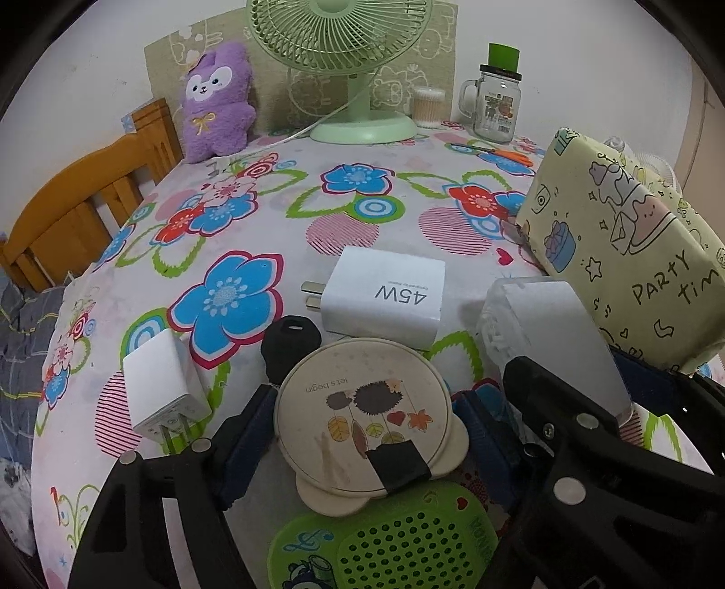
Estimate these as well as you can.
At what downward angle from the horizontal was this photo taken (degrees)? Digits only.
48
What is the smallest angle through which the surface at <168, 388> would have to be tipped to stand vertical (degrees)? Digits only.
88
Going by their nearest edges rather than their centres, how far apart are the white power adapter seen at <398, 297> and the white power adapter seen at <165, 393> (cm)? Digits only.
7
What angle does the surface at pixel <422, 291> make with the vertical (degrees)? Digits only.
89
